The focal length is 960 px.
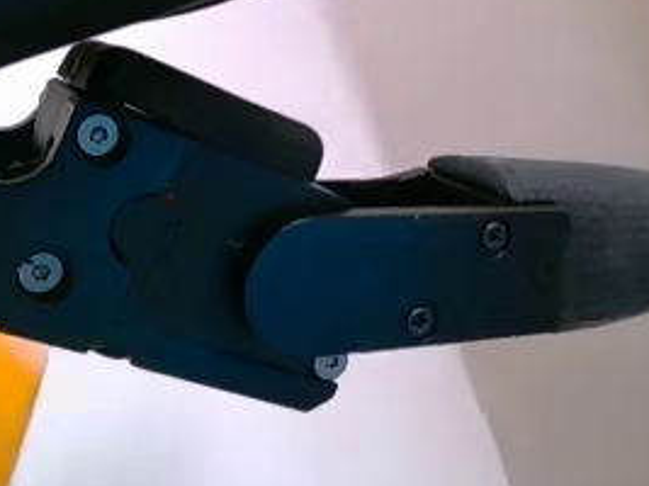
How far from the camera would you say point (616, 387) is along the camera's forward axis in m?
0.63

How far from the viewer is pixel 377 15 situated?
1.967 feet

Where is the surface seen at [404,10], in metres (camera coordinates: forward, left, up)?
(0.596, -0.051, 0.148)

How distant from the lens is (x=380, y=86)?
61.3 centimetres

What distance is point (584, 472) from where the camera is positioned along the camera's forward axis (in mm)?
651

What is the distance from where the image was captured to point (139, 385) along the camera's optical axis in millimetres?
338

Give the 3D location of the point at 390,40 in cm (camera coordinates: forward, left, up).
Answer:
(60.3, -4.2, 13.1)

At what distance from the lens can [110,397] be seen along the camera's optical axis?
1.047 ft

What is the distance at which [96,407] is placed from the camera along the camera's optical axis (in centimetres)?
31.0

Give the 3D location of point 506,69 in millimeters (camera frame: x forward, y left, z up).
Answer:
(596, -116, 111)

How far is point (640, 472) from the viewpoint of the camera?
2.116ft

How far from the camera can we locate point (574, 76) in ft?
1.94
